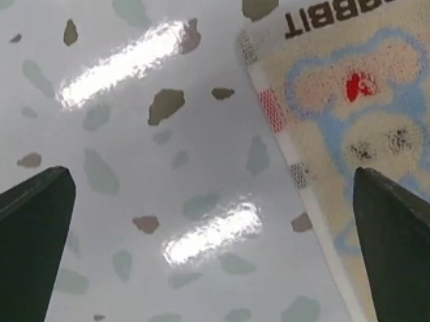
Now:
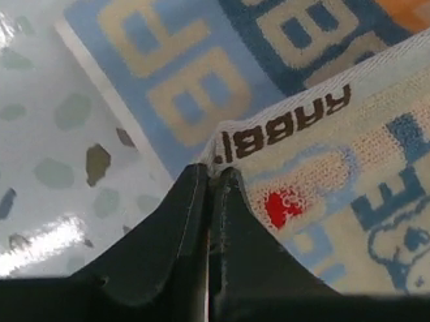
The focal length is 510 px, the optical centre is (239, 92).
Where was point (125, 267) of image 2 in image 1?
on the gripper
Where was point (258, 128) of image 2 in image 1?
moved
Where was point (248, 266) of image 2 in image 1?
on the gripper
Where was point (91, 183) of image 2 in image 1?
out of view
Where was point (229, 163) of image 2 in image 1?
on the gripper
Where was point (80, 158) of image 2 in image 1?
out of view
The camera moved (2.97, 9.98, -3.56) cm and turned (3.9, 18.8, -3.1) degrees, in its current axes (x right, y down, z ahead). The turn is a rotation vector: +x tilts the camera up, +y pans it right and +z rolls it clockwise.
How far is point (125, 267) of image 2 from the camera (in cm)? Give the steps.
In image 1: it moves with the camera, so can't triangulate
Estimated depth: about 7.8 cm
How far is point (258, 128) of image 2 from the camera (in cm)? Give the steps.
In image 1: it moved, so can't triangulate
Estimated depth: about 14.6 cm
